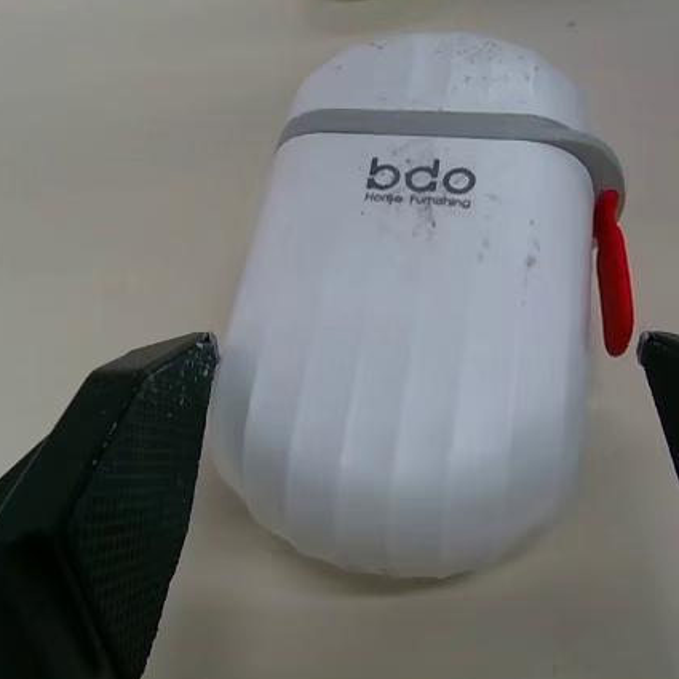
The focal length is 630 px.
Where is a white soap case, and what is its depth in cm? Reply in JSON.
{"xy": [414, 369], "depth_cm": 9.2}
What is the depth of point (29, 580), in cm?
5.6
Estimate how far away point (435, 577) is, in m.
0.10
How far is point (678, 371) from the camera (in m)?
0.10
